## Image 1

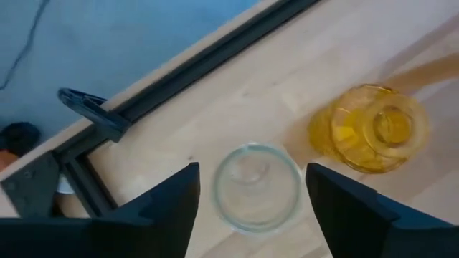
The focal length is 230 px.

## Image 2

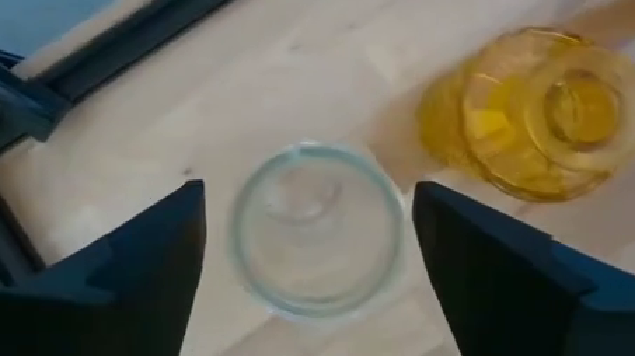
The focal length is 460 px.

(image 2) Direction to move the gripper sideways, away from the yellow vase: left.
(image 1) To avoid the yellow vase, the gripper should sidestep left.
